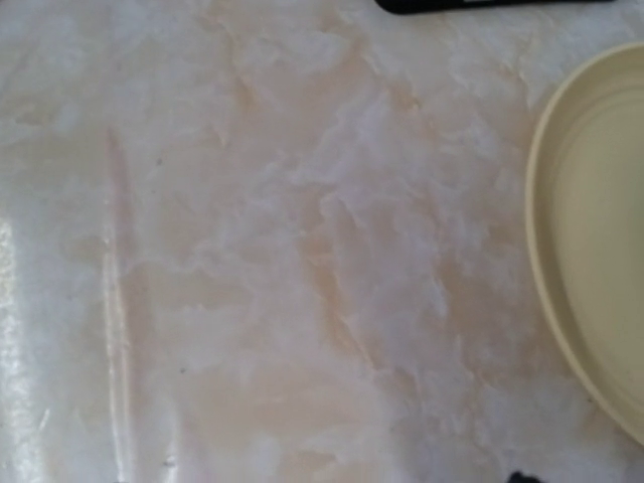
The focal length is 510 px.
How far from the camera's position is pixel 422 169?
0.221 meters

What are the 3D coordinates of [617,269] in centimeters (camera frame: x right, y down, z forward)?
(13.2, 1.2, 20.7)

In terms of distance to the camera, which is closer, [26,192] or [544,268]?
[544,268]

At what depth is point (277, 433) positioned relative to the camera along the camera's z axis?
0.190 m

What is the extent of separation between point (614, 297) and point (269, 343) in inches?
5.86

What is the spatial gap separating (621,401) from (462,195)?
109 mm

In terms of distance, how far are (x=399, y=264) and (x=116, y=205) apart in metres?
0.123

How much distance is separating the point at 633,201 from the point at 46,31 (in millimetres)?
302

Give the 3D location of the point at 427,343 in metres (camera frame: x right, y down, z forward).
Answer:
(0.044, 0.041, 0.201)

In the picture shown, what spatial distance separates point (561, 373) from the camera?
0.199m

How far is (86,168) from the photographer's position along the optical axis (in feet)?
0.711

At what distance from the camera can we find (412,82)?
9.17 inches

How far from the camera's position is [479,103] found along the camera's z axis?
0.231 m

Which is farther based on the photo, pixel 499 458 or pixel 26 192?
pixel 26 192

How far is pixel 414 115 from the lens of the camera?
228 millimetres

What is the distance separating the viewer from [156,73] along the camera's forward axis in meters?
0.231

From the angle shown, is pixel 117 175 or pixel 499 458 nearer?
pixel 499 458

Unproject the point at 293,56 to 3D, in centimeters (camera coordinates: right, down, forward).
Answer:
(-1.1, -8.7, 23.5)

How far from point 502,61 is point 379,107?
0.229 feet

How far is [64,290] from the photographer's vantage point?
20.2 cm

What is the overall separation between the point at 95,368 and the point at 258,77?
0.146 metres
